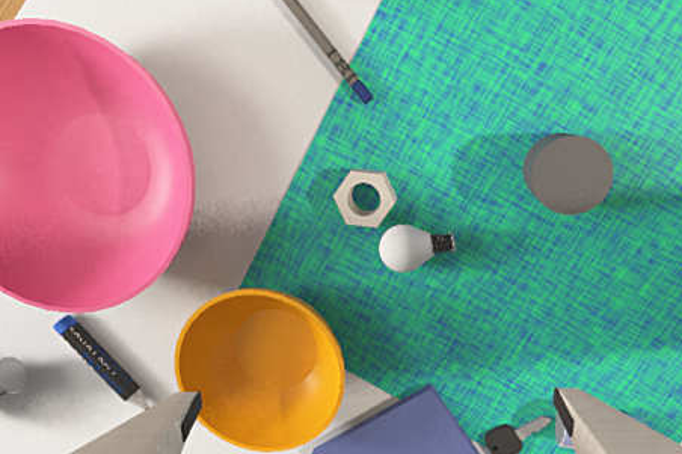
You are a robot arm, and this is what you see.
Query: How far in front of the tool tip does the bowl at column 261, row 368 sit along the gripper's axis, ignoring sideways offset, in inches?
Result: 7.8 inches
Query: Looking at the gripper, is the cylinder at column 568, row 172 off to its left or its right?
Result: Right
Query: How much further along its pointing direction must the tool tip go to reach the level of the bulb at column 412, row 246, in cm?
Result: 17.4 centimeters
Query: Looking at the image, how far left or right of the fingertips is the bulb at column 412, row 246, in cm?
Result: Right by 2.0 centimeters
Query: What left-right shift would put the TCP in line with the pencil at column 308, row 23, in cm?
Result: Left by 3.9 centimeters
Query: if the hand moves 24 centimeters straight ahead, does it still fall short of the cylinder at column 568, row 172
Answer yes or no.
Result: No
